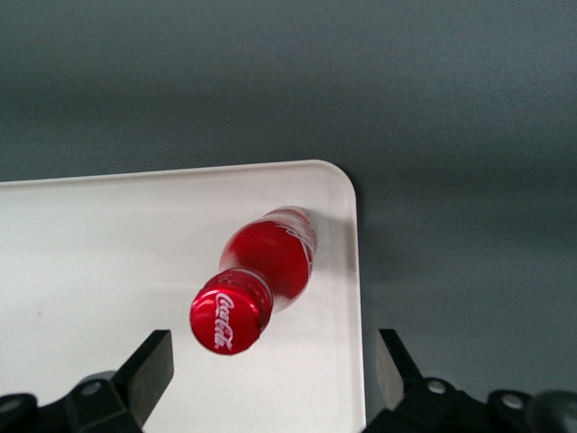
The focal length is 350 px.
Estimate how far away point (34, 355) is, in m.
0.340
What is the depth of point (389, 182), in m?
0.292
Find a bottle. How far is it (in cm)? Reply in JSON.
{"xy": [265, 266], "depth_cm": 17.6}
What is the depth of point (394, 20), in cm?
27.9
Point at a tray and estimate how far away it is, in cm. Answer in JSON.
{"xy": [109, 256], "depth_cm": 32.1}
